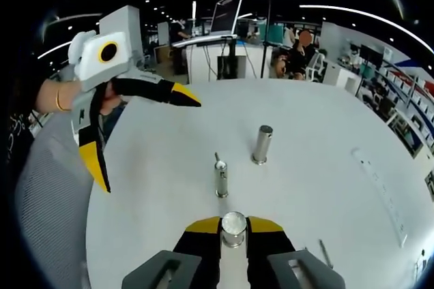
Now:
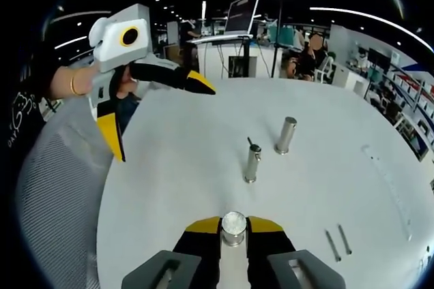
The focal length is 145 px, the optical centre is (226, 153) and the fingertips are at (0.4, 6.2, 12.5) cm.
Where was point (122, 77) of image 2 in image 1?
[105, 94]
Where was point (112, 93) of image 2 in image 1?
[94, 115]
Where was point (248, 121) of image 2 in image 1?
[232, 127]
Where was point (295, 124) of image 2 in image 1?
[271, 133]
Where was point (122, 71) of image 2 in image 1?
[104, 88]
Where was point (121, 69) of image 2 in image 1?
[103, 86]
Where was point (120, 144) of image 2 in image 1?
[102, 169]
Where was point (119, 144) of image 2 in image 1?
[101, 171]
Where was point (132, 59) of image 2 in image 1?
[113, 75]
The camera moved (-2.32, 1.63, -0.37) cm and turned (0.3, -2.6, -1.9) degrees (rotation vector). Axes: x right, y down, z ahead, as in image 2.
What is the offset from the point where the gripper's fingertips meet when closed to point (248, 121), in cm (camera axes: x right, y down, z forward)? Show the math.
Match in image 1: (232, 127)
Lens distortion: small
Without the rotation = (232, 127) rotated by (-0.3, 2.6, 1.9) degrees = (239, 128)
Parallax in x = 239 - 248 = -9 px, too small to triangulate
Depth by eye ~ 30.0 cm
Right of the camera ~ 4.7 cm
Down from the camera ~ -6.8 cm
From the fingertips = (right, down, depth) - fingertips = (4.7, -6.8, 30.0) - (0.4, 6.2, 12.5) = (4.3, -13.0, 17.5) cm
Between the fingers? no
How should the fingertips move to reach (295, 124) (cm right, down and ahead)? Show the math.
Match in image 1: (271, 133)
Lens distortion: too large to triangulate
Depth by eye ~ 19.4 cm
Right of the camera ~ 10.2 cm
Down from the camera ~ -4.3 cm
From the fingertips = (right, down, depth) - fingertips = (10.2, -4.3, 19.4) - (0.4, 6.2, 12.5) = (9.8, -10.5, 6.9) cm
Between the fingers? no
